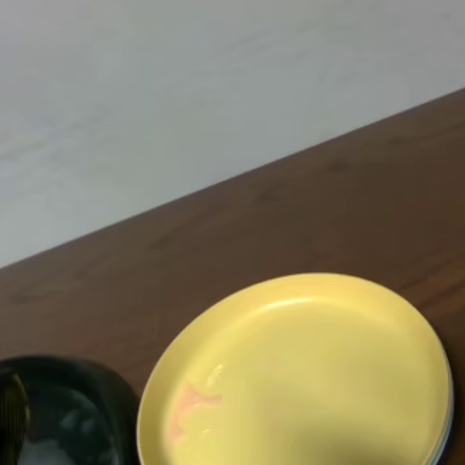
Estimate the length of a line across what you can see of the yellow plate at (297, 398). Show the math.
True size ~ 19.1 cm
Edge pixels: (149, 381), (450, 381)
Size in the image = 450 - 149 = 301 px
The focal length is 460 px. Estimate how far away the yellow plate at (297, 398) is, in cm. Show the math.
Distance from the camera = focal length * true size / size in the image = 460 * 19.1 / 301 = 29.2 cm
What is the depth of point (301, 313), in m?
0.34
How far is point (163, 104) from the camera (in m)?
0.59
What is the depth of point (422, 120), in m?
0.58
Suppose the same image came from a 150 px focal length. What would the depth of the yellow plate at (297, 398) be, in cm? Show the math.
Distance from the camera = focal length * true size / size in the image = 150 * 19.1 / 301 = 9.5 cm
